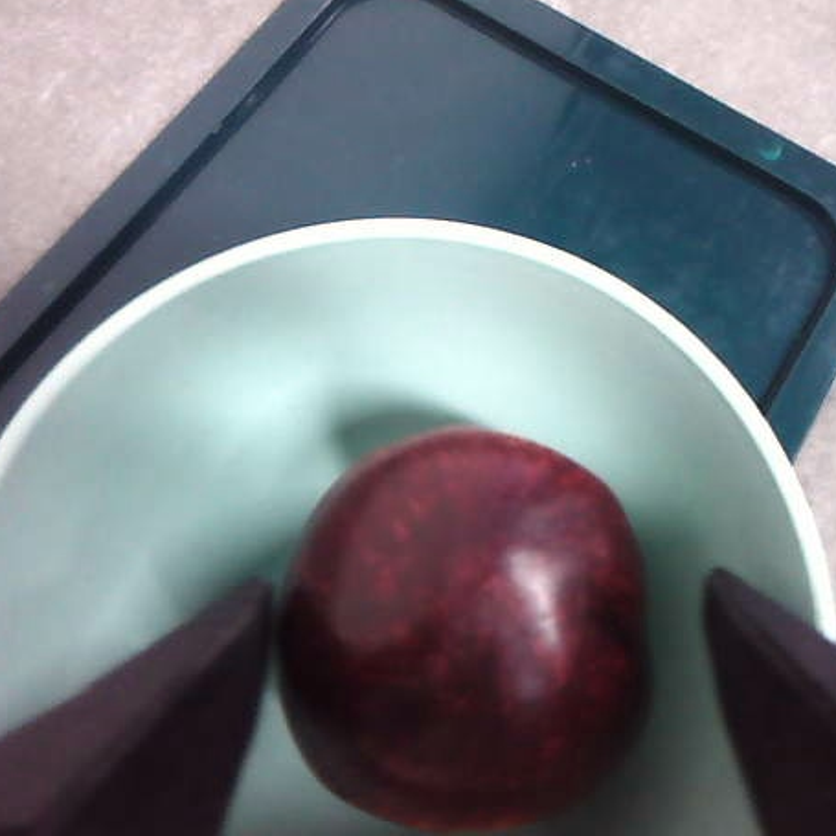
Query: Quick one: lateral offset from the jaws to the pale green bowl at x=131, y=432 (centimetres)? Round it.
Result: Left 6 centimetres
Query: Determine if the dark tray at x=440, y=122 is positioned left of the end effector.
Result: Yes
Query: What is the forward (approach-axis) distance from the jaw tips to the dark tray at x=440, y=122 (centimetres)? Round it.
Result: 12 centimetres
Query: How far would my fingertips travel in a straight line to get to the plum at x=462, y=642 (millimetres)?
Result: 18 millimetres
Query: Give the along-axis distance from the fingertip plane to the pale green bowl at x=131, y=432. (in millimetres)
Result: 25 millimetres
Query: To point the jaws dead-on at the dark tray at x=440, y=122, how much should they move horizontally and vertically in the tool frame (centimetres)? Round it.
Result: Left 1 centimetre, then up 6 centimetres
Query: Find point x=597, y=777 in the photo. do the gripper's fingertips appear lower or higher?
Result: Higher
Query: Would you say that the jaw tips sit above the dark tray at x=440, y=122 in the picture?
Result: No
